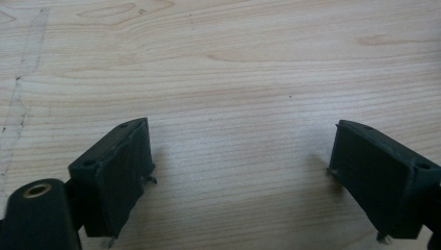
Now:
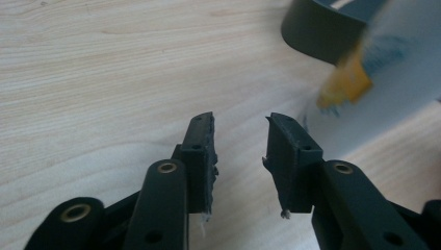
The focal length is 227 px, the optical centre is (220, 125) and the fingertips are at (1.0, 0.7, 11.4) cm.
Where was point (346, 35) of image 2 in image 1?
out of view
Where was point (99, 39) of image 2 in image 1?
[203, 66]
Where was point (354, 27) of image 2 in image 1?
out of view
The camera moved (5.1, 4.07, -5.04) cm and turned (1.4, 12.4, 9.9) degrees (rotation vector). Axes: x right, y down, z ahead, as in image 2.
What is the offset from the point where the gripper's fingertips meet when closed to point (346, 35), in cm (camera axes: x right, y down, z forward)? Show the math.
Match in image 1: out of view, so can't triangulate
Estimated depth ≈ 16.7 cm
Right of the camera = (x − centre x) × depth / focal length = (346 − 220) × 16.7 / 227 = 9.3 cm
Down from the camera = (y − centre y) × depth / focal length = (35 − 125) × 16.7 / 227 = -6.6 cm
Offset = (right, down, depth) − fingertips = (9.3, -6.6, 16.7) − (1.0, 0.7, 11.4) = (8.3, -7.3, 5.3) cm
If I closed now, would that point be between the fingertips? no
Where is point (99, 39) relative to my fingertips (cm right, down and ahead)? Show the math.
Match in image 1: (203, 66)
Lens distortion: small
Corrected for the turn = (203, 66) rotated by (-1.4, -12.4, -9.9) degrees = (142, 78)
Disparity in x = 142 − 99 = 43 px
Pixels from centre = 142 − 220 = -78 px
Depth = (focal length × move right − pixels from centre × move ahead) / disparity = (227 × 5.1 − (-78) × (-5.04)) / 43 = (1157.7 − 393.12) / 43 = 764.58 / 43 = 17.8 cm
Right of the camera = (x − centre x) × depth / focal length = (99 − 220) × 17.8 / 227 = -9.5 cm
Down from the camera = (y − centre y) × depth / focal length = (39 − 125) × 17.8 / 227 = -6.7 cm
Offset = (right, down, depth) − fingertips = (-9.5, -6.7, 17.8) − (1.0, 0.7, 11.4) = (-10.5, -7.4, 6.4) cm
If I closed now, would that point be between the fingertips? no
